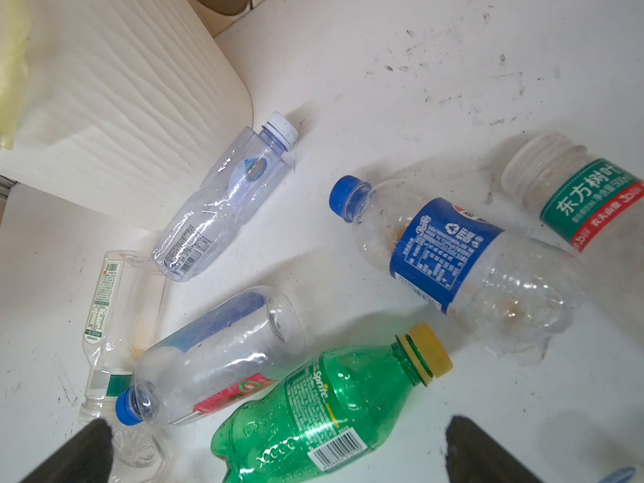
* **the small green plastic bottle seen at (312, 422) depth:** 19.9cm
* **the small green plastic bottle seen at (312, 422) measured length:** 15.6cm
